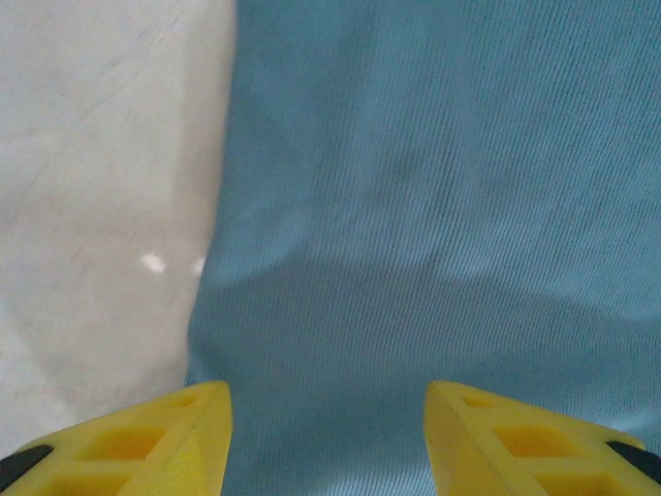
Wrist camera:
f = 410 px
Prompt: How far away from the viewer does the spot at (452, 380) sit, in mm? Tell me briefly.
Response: Measured from the camera, the spot at (452, 380) is 167 millimetres away.

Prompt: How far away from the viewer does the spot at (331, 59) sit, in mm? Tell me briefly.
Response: Measured from the camera, the spot at (331, 59) is 117 millimetres away.

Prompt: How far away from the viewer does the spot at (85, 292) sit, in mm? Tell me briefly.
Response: Measured from the camera, the spot at (85, 292) is 134 millimetres away.

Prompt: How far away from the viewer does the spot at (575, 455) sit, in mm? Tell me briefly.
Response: Measured from the camera, the spot at (575, 455) is 61 millimetres away.

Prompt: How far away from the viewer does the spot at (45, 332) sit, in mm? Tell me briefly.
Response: Measured from the camera, the spot at (45, 332) is 138 millimetres away.

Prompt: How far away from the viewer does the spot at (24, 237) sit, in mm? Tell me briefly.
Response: Measured from the camera, the spot at (24, 237) is 125 millimetres away.

